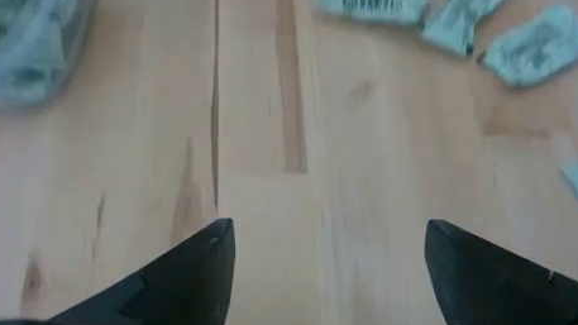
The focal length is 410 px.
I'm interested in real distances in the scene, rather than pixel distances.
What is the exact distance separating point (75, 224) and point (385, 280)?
14.4 cm

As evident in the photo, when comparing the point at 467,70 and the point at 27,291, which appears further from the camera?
the point at 467,70

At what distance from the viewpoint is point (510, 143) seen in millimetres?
197

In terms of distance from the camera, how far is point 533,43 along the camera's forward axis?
214 millimetres

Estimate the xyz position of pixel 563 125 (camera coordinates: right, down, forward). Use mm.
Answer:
(136, -18, 199)

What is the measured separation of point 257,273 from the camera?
0.180 metres

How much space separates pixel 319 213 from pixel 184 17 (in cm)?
13.8

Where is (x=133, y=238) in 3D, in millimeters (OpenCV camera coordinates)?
(-71, 35, 189)

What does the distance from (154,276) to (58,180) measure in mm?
157

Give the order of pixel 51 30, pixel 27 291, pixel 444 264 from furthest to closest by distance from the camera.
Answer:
pixel 51 30 > pixel 27 291 > pixel 444 264

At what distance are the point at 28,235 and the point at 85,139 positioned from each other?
52 mm

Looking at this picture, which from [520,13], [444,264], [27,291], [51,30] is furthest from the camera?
[520,13]

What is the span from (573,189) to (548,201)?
1.4cm

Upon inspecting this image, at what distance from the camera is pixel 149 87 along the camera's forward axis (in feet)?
0.718

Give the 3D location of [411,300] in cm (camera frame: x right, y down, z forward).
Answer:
(5.2, 5.9, 17.3)

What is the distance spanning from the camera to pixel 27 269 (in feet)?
0.608

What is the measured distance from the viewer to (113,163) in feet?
0.666

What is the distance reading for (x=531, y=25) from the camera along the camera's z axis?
21.9 cm

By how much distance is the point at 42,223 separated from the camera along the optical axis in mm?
193

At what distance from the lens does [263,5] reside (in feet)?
0.774

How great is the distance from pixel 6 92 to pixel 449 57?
0.748 feet

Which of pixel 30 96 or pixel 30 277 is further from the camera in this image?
pixel 30 96

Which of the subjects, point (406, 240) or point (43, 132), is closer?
point (406, 240)
